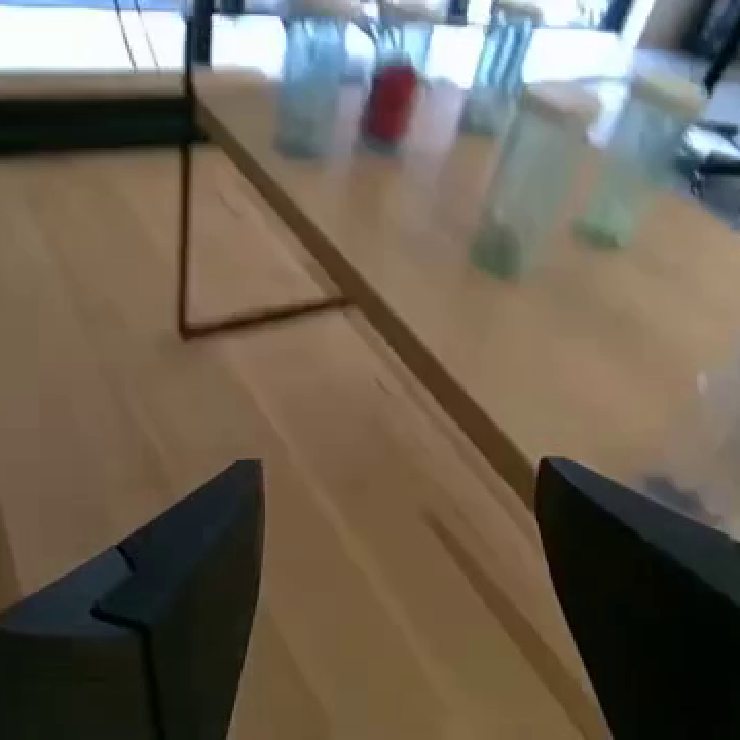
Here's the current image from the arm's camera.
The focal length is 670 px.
[request] I'd like to know the width of the bottle near 667,101.
[A] 2.4 cm [B] 0.7 cm [C] 4.5 cm [D] 1.3 cm
[reply] A
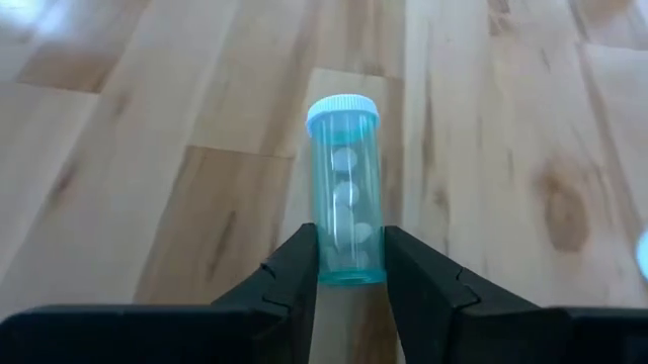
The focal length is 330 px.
[request] I'd like to know the width of the smooth teal cylinder near 345,120.
[A] 0.4 cm [B] 0.7 cm [C] 2.3 cm [D] 1.3 cm
[reply] C
